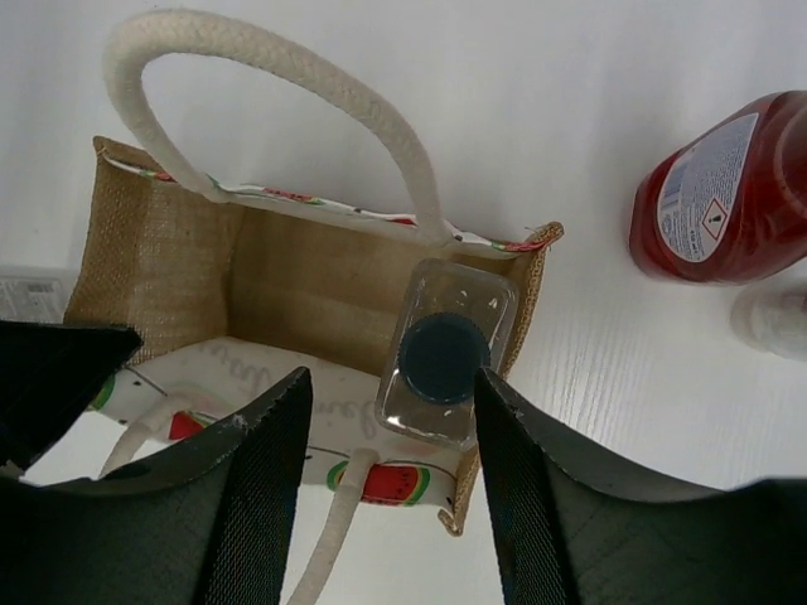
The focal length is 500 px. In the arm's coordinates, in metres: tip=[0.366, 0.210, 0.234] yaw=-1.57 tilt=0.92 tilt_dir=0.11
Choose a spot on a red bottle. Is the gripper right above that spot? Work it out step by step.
Red bottle: pixel (721, 208)
Spot straight below the gripper: (404, 365)
Offset right in the picture ~ 0.145 m
Offset up in the picture ~ 0.073 m
Picture right, in the arm's axes = (cos(yaw), sin(yaw)) = (cos(-1.57), sin(-1.57)) = (0.001, -1.000)
Picture up, in the arm's axes = (-sin(yaw), cos(yaw)) = (1.000, 0.001)
Move = offset right * picture right + offset up * picture up = 0.145 * (0.001, -1.000) + 0.073 * (1.000, 0.001) = (0.073, -0.145) m
New position = tip + move = (0.366, 0.210) + (0.073, -0.145) = (0.439, 0.065) m
Distance to move = sqrt(0.073**2 + (-0.145)**2) = 0.162 m
Lined up (within 0.02 m)? 0.162 >= 0.02, so no
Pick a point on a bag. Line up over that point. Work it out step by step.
Bag: pixel (259, 282)
Spot straight below the gripper: (404, 365)
Offset right in the picture ~ -0.131 m
Offset up in the picture ~ 0.046 m
Picture right, in the arm's axes = (cos(yaw), sin(yaw)) = (cos(-1.57), sin(-1.57)) = (0.001, -1.000)
Picture up, in the arm's axes = (-sin(yaw), cos(yaw)) = (1.000, 0.001)
Move = offset right * picture right + offset up * picture up = -0.131 * (0.001, -1.000) + 0.046 * (1.000, 0.001) = (0.046, 0.131) m
New position = tip + move = (0.366, 0.210) + (0.046, 0.131) = (0.412, 0.341) m
Distance to move = sqrt(0.046**2 + 0.131**2) = 0.139 m
Lined up to begin with (within 0.02 m)? 0.139 >= 0.02, so no
